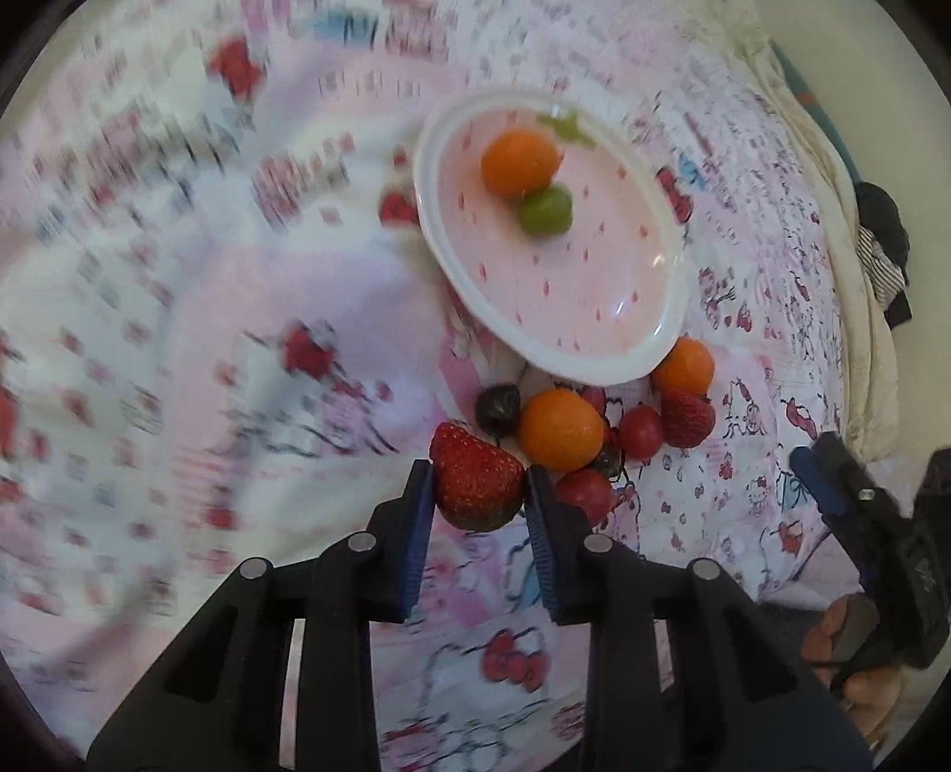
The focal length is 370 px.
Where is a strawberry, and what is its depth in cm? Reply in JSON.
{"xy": [476, 484], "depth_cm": 11.1}
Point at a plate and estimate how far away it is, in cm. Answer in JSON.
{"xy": [585, 287], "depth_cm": 21.7}
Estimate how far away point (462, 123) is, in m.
0.168
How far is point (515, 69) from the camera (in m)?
0.193
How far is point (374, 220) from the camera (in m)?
0.156
